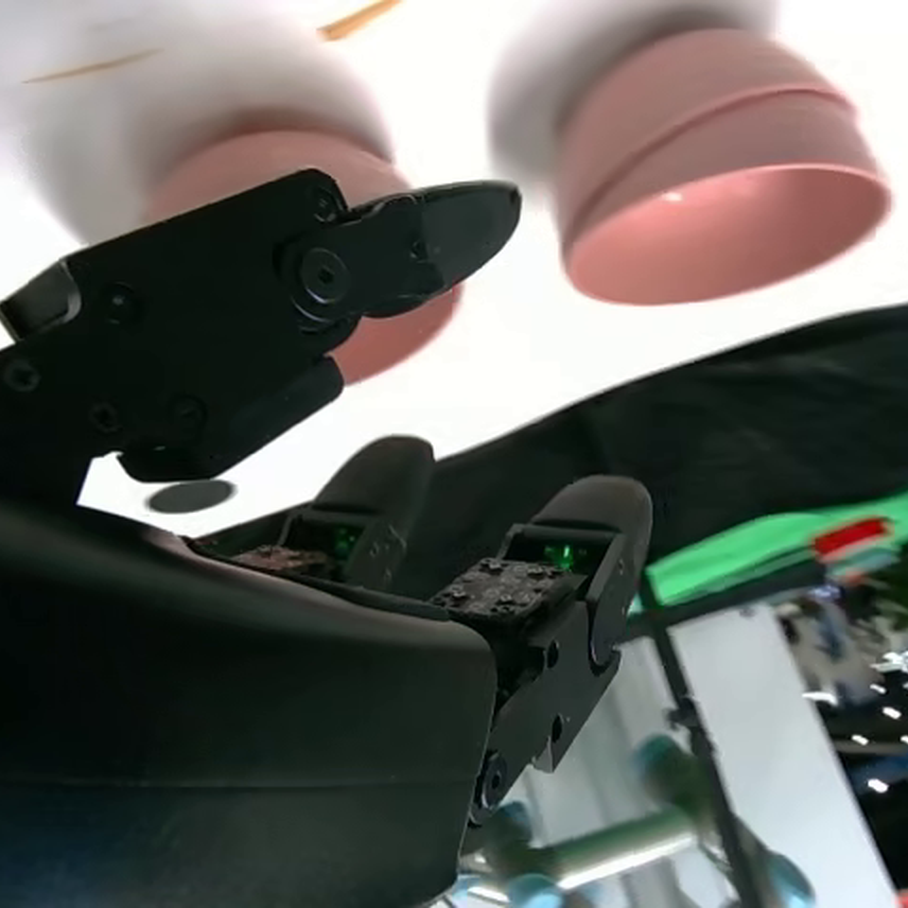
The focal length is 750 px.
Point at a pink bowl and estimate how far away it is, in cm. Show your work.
Pixel: (704, 159)
Opposite edges: (557, 215), (854, 116)
Size in the image = sqrt((854 - 557)**2 + (215 - 116)**2) = 313 px
Real size ~ 10.7 cm
Distance = focal length * real size / size in the image = 750 * 10.7 / 313 = 25.6 cm
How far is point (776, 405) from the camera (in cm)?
93.3
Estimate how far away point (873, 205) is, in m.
0.283
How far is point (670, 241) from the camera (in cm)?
33.5
